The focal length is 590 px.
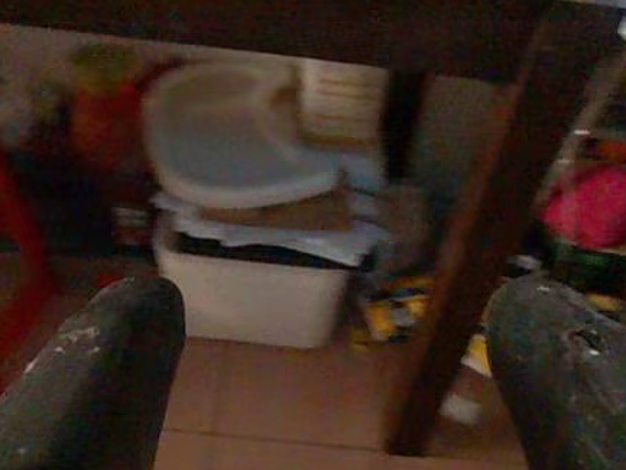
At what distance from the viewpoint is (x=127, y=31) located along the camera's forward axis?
1.601 feet

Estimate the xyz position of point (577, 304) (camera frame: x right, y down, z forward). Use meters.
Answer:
(0.039, 0.010, 0.086)

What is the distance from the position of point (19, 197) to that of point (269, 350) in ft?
1.50

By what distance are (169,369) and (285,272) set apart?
787 millimetres

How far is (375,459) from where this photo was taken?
857 millimetres

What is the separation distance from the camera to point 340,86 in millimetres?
966

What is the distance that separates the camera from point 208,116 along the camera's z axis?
1.02 metres

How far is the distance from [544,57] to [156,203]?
0.58m

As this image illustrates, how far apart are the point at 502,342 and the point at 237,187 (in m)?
0.81

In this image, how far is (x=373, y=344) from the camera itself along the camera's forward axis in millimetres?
1019

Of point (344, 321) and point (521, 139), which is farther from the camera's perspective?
point (344, 321)

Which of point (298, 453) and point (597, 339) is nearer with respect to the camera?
point (597, 339)

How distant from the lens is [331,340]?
1022 mm

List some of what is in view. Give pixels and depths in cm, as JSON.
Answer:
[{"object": "white bin", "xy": [253, 269], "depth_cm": 87.3}]

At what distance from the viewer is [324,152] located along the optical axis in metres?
0.98

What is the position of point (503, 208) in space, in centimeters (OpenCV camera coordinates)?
(18.9, -2.5, 59.1)

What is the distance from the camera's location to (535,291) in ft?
0.31

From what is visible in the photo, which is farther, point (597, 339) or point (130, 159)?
point (130, 159)
